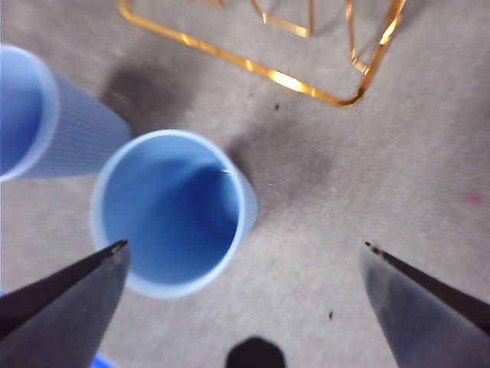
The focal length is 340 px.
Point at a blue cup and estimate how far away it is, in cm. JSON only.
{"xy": [171, 195], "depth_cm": 24.9}
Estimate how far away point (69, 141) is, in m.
0.224
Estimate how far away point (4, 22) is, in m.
0.332
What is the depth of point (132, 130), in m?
0.299
